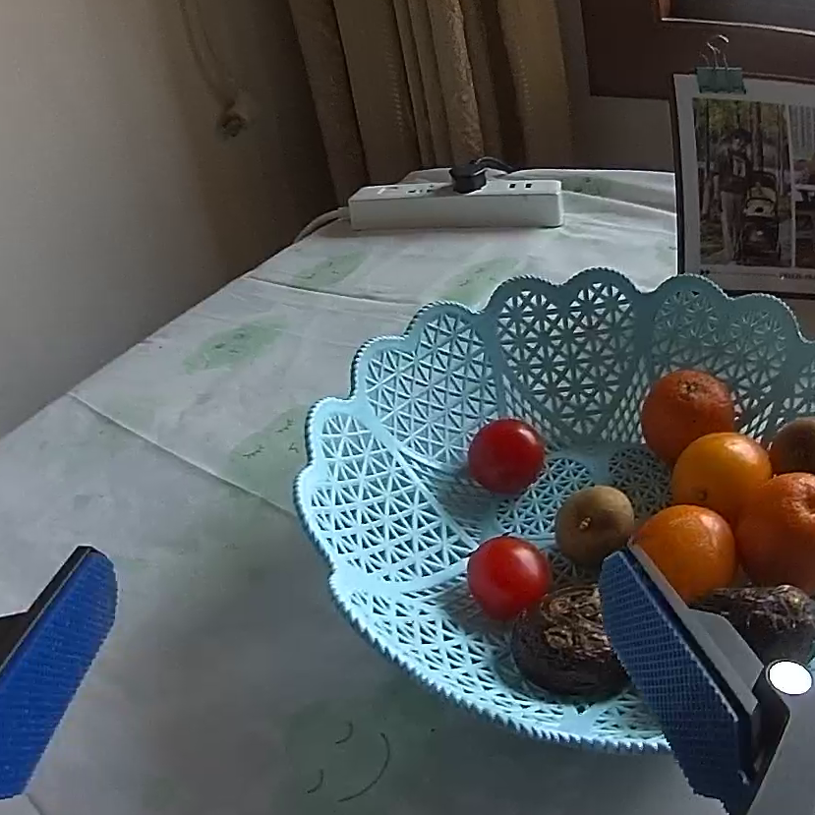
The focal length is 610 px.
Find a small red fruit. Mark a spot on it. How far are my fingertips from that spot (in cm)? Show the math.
Where the fingertips would meet: pixel (352, 540), depth ≈ 13.1 cm
Small red fruit: pixel (503, 451), depth ≈ 22.0 cm
Forward = object depth − fingertip depth = 22.0 − 13.1 = 8.9 cm
Right of the fingertips ≈ 5.6 cm
Down from the fingertips ≈ -0.9 cm
Total distance = √(forward² + right² + down²) = √(8.9² + 5.6² + (-0.9)²) = 10.6 cm
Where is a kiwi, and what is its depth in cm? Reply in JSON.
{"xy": [596, 522], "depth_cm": 18.0}
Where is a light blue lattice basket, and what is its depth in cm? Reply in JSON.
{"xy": [568, 358], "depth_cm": 26.0}
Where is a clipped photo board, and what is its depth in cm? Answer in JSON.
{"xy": [809, 190], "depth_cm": 29.0}
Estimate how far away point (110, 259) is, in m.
0.675
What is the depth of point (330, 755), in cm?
15.4
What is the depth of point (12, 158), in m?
0.548
